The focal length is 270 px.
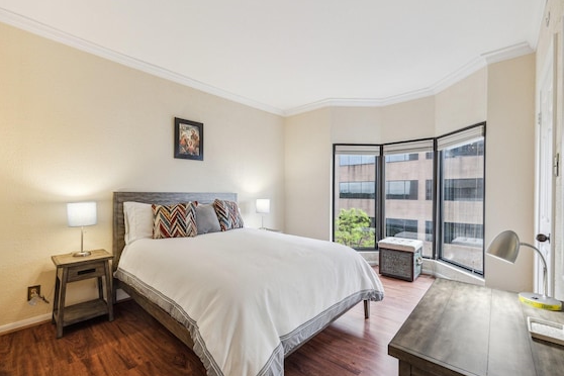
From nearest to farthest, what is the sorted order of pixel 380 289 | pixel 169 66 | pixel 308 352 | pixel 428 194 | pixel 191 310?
pixel 191 310 < pixel 308 352 < pixel 380 289 < pixel 169 66 < pixel 428 194

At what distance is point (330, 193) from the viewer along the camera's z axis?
453 centimetres

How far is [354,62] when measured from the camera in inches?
126

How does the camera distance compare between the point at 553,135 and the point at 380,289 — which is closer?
the point at 553,135

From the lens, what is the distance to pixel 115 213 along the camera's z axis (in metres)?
2.82

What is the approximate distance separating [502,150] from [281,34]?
8.44 ft

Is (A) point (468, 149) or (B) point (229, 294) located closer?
(B) point (229, 294)

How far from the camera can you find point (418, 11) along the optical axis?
235 cm

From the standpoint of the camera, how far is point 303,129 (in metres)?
4.86

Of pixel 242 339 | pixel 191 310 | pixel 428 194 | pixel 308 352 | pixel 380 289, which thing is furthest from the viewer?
pixel 428 194

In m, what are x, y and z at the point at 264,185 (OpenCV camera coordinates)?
(-0.32, -0.03, 4.70)

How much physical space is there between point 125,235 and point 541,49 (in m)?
4.25

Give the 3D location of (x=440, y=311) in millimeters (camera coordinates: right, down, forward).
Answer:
(700, 553, 1201)

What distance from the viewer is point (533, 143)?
9.05 feet

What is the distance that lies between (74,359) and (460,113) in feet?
15.2

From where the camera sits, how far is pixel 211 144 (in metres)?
3.90

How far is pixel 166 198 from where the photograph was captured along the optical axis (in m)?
3.26

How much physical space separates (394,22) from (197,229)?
2795mm

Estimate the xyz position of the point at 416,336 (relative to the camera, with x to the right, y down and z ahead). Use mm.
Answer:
(501, 554, 1001)

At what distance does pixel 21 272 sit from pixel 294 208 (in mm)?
3701

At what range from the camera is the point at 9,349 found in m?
1.94

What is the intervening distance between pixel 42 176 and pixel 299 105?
369cm
